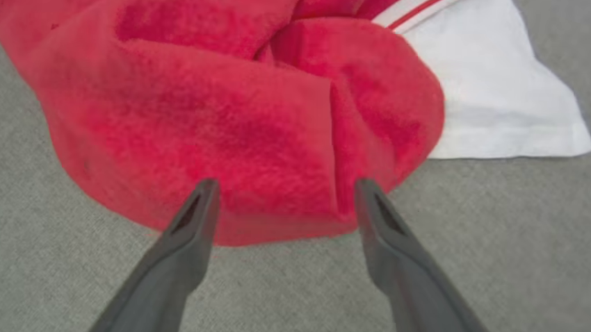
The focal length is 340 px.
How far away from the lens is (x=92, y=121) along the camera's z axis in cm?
13.4

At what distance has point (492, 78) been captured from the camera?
0.199m

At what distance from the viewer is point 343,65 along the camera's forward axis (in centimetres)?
15.8

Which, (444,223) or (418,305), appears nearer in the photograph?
(418,305)

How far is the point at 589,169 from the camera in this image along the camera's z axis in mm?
198

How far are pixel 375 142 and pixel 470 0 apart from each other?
0.126 meters

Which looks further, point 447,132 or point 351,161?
point 447,132

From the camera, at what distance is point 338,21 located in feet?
0.542

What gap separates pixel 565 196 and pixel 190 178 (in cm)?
20.2

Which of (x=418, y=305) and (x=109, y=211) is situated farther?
(x=109, y=211)

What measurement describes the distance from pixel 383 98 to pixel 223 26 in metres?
0.079

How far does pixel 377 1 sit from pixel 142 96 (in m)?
0.136

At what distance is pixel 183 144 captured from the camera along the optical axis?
0.440 ft

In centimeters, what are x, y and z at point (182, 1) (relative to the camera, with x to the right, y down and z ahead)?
(-4.6, -6.7, 13.7)

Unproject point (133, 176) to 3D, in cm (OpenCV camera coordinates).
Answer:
(-6.6, 0.4, 13.6)

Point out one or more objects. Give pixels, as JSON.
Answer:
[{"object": "garment", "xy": [229, 82]}]

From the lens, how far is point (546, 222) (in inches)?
7.34

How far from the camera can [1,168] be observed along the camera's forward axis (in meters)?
0.173
